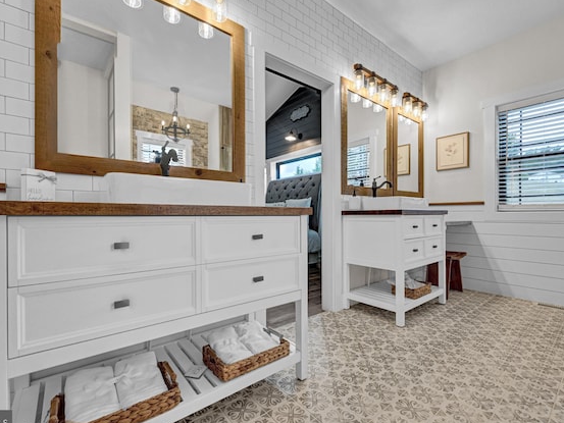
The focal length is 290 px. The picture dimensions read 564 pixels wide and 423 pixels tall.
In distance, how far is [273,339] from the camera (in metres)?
1.49

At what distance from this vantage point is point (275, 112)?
549cm

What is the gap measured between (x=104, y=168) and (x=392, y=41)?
3163 millimetres

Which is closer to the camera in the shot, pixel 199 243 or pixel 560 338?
pixel 199 243

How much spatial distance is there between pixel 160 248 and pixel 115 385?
587mm

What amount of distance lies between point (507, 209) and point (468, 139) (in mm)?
878

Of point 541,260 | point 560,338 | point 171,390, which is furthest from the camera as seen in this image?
point 541,260

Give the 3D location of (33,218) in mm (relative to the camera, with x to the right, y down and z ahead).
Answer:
(-723, 21, 797)

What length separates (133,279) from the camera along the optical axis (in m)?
0.98

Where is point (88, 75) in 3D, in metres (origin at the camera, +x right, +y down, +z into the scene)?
(-0.92, -0.64, 1.33)

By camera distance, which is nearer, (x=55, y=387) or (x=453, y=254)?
(x=55, y=387)

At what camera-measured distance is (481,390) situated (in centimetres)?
147

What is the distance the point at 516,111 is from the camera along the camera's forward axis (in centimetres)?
314

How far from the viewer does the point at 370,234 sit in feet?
8.16

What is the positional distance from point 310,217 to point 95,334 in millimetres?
3562

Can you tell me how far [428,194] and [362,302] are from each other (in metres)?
1.95

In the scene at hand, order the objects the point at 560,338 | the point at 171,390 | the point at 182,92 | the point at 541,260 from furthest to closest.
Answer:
the point at 541,260 > the point at 560,338 > the point at 182,92 > the point at 171,390

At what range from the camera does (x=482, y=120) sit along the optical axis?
3307 mm

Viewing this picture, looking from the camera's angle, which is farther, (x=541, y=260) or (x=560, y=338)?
(x=541, y=260)

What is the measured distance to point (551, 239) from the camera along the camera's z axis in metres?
2.86

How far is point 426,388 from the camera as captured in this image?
1.48 m

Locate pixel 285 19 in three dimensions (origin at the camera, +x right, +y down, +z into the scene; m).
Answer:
(0.02, -1.45, 2.19)

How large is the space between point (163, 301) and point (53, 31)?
1.29 metres
